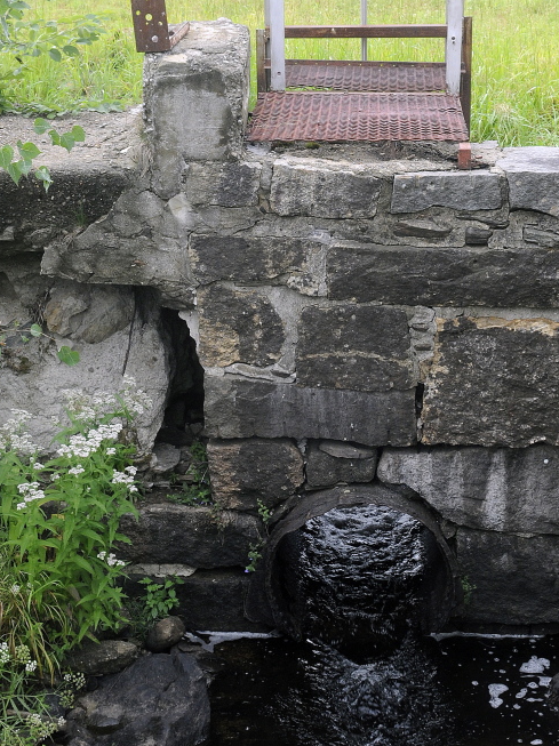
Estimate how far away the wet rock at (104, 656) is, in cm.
414.1
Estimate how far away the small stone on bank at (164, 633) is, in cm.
435.9
